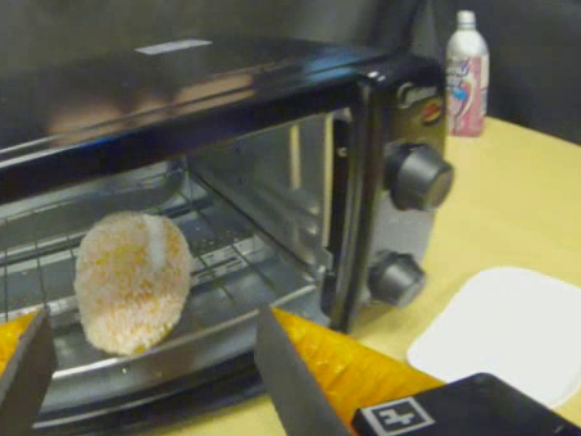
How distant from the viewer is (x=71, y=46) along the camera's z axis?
485 mm

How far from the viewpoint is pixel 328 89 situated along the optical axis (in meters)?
0.14

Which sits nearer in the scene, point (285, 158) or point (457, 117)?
point (285, 158)

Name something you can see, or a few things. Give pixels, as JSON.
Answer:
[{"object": "black toaster oven", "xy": [100, 100]}, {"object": "white rectangular plate", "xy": [511, 334]}]

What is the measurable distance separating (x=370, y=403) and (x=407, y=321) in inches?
8.33

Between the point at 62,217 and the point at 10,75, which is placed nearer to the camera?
the point at 62,217

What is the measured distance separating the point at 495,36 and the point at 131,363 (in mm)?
987

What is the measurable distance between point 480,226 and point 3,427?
404 millimetres

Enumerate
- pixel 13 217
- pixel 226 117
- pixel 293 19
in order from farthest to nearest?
pixel 293 19
pixel 13 217
pixel 226 117

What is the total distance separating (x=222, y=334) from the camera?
8.69 inches

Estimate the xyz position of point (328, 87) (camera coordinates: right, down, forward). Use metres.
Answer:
(0.015, -0.051, 0.141)

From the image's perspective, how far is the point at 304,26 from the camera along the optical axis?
2.242 ft

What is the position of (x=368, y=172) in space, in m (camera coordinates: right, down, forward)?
(0.035, -0.021, 0.182)

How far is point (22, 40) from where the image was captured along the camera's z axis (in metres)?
0.44

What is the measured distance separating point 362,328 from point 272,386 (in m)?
0.17

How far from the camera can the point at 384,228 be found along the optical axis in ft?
0.69

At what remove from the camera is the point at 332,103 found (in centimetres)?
14.7

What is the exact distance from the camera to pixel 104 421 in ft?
0.58
